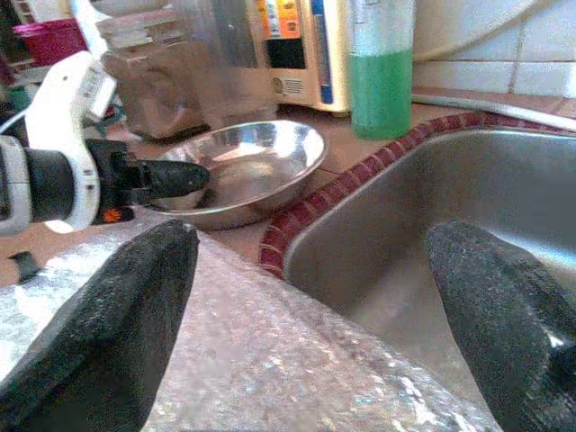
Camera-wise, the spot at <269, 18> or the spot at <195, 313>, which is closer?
The spot at <195, 313>

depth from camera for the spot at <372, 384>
12.8 cm

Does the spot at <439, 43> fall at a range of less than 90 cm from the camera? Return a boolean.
True

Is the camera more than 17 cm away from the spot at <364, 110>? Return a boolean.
True

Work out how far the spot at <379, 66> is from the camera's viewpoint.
32.6 cm

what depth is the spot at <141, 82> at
40.7 cm

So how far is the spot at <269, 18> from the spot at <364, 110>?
15.5 cm

